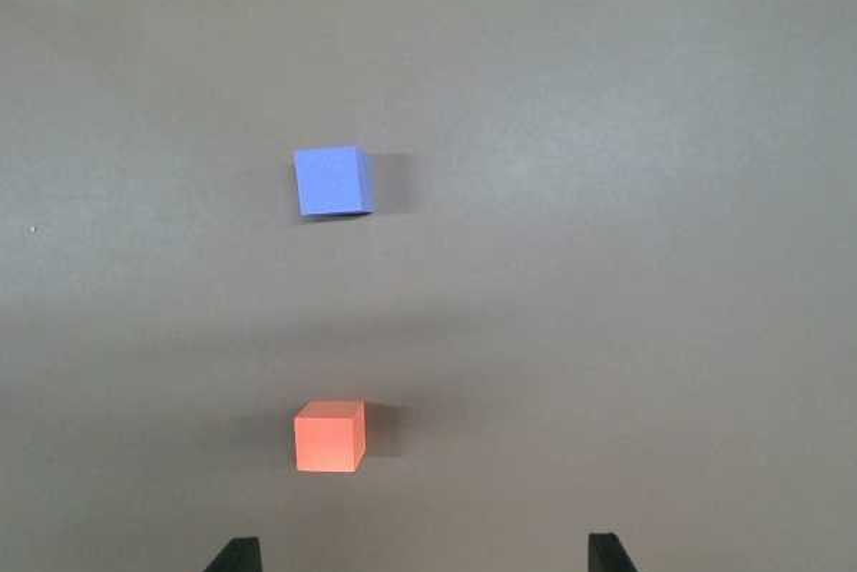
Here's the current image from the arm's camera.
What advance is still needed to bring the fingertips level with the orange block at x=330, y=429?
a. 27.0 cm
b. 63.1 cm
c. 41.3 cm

c

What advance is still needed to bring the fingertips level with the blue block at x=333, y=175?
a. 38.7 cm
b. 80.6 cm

a

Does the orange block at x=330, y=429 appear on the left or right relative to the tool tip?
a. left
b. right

a

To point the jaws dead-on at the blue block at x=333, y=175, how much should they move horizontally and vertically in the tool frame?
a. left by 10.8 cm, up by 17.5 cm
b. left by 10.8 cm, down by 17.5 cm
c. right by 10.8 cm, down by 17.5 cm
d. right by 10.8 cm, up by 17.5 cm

a

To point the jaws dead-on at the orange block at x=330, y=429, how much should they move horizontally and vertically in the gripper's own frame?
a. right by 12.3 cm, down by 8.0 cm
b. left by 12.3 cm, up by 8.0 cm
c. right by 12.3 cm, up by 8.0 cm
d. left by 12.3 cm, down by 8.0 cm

d

